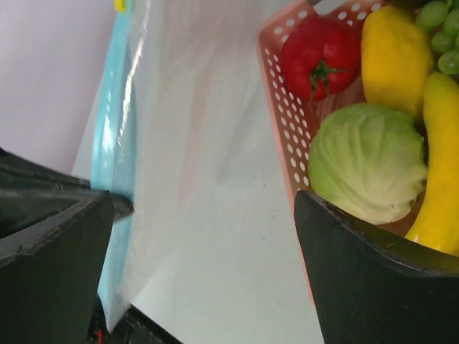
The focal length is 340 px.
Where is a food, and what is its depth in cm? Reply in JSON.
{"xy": [320, 60], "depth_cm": 32.4}
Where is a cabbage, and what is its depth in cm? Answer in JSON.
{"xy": [367, 166], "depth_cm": 24.4}
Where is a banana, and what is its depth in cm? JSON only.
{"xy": [446, 228], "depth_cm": 21.9}
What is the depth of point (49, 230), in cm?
9.8
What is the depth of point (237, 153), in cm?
44.9
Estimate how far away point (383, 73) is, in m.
0.290
